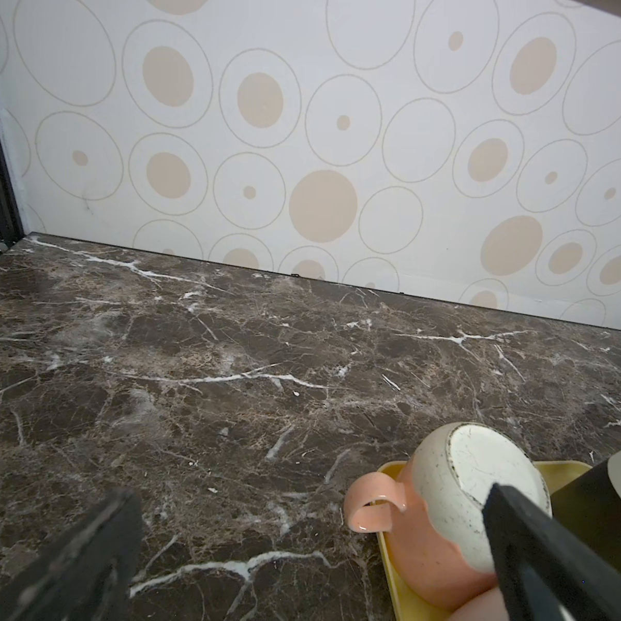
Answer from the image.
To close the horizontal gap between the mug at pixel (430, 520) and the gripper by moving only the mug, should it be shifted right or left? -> left
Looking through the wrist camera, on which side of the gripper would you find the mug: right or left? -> right
